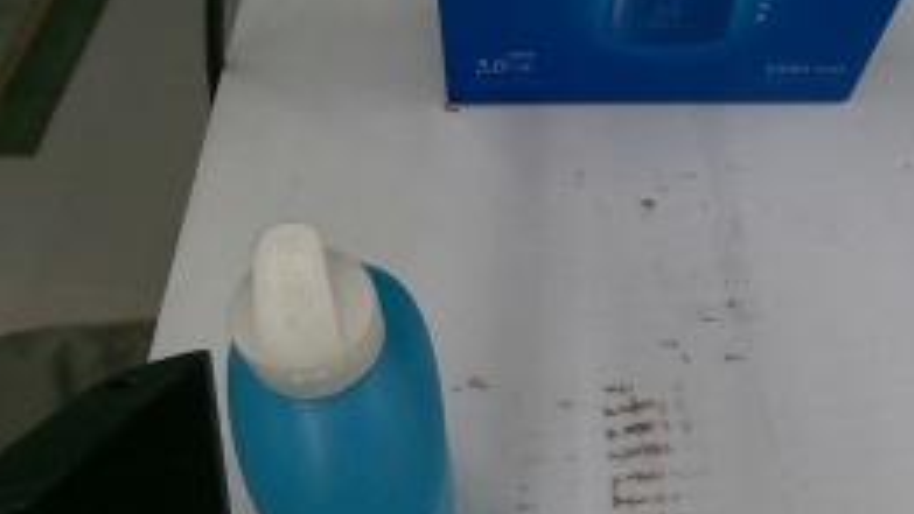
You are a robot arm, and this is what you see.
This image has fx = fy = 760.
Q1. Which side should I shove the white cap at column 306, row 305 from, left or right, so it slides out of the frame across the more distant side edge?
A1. left

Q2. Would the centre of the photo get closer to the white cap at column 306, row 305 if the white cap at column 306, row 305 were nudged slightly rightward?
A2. yes

